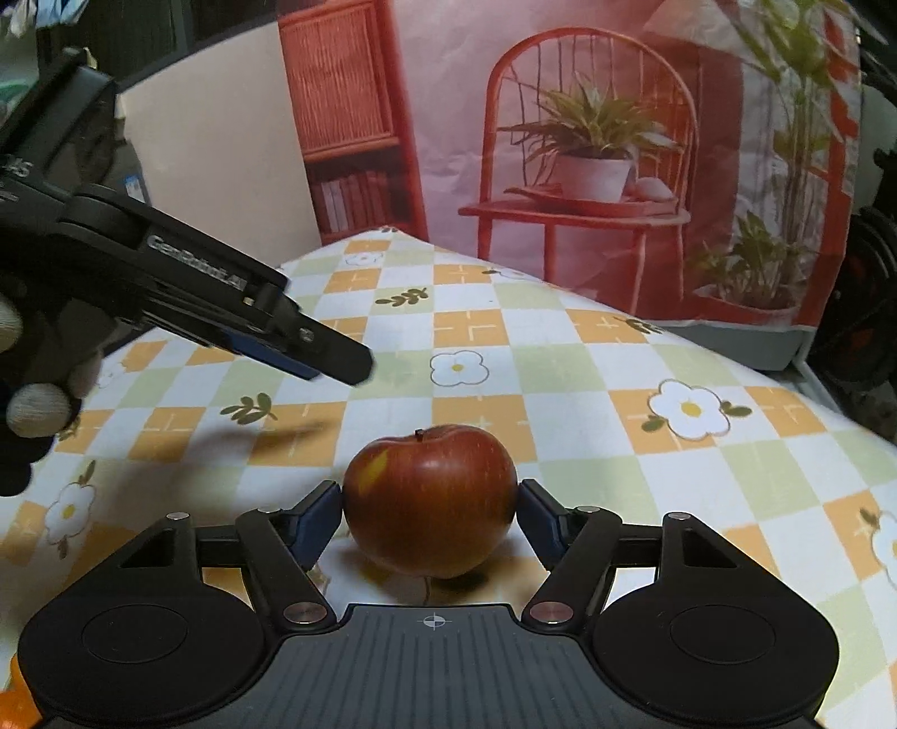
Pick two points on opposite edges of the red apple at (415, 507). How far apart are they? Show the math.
True span ≈ 5.6 cm
Endpoints: (347, 524), (517, 484)
Apparent span = √((517 − 347)² + (524 − 484)²) = 175 px
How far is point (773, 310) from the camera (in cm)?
80.4
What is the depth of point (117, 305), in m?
0.119
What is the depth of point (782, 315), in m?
0.808
